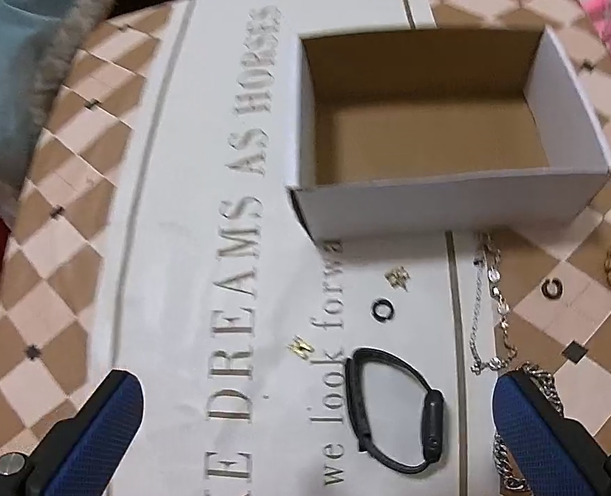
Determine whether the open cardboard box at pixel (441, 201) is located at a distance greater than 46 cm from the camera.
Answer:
No.
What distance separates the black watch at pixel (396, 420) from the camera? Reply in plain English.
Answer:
It's 22.7 cm away.
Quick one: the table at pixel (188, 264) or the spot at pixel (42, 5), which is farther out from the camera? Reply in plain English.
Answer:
The spot at pixel (42, 5), I'd say.
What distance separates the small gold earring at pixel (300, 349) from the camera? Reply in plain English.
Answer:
About 25.1 cm from the camera.
